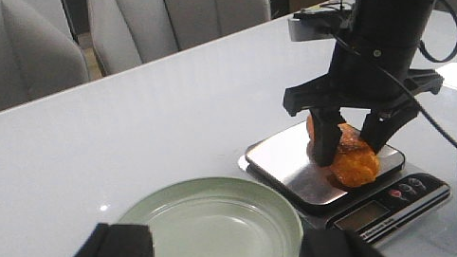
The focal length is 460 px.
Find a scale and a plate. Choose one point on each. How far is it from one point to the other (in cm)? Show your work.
Scale: pixel (373, 210), depth ≈ 46.4 cm
Plate: pixel (228, 235), depth ≈ 48.4 cm
Offset in the image plane ≈ 14.7 cm
Depth offset = 48.4 − 46.4 = 2.0 cm
Distance = √(offset in the image plane² + depth offset²) = √(14.7² + 2.0²) = 14.8 cm
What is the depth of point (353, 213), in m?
0.46
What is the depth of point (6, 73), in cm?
106.2
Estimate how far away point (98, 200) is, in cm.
57.7
